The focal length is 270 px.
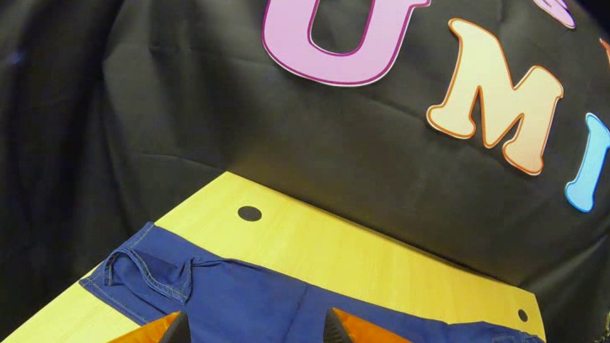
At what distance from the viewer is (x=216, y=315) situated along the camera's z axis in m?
0.318

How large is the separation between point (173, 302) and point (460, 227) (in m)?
0.600

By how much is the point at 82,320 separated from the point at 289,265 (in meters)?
0.372

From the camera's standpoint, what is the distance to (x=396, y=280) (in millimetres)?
487

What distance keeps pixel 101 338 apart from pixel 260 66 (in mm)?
615

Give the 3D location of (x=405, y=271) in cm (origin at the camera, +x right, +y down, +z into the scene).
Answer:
(22.5, 23.3, 51.6)

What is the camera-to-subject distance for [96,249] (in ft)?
2.224

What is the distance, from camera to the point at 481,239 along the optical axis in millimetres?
529

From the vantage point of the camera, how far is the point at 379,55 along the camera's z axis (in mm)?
437

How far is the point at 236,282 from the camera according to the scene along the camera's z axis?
0.384 m

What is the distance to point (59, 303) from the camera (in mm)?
227

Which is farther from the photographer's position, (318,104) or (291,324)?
(318,104)

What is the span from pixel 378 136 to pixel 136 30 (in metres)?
0.682

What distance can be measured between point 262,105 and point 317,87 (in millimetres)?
132

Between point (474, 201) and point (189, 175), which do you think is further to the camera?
point (189, 175)

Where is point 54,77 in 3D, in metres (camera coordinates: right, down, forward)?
(-0.596, -0.306, 0.415)

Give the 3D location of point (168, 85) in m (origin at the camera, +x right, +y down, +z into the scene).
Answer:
(-0.340, -0.267, 0.605)

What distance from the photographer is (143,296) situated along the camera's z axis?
0.302 m

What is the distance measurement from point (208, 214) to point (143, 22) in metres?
0.608

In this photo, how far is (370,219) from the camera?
2.004 feet

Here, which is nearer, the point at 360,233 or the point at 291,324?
the point at 291,324
